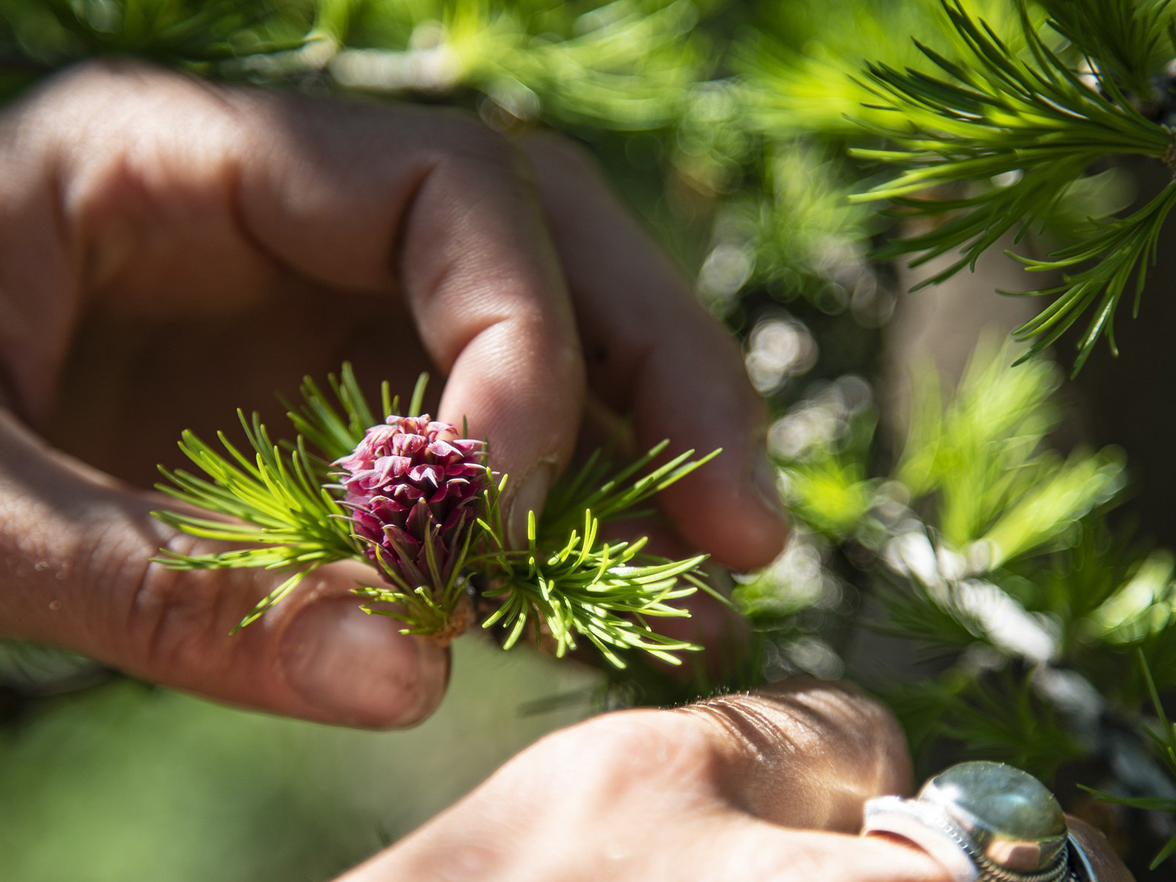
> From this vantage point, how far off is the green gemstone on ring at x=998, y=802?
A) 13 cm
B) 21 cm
A
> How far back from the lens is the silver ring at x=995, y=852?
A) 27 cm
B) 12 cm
B
